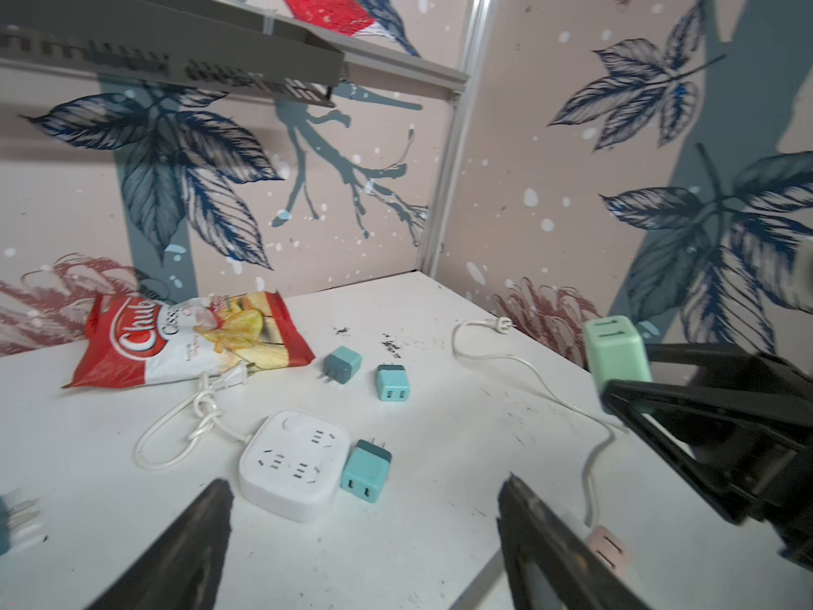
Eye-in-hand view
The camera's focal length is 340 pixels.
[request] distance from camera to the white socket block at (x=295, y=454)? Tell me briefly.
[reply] It's roughly 35 cm from the lens.
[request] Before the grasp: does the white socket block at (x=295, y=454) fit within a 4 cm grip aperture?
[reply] no
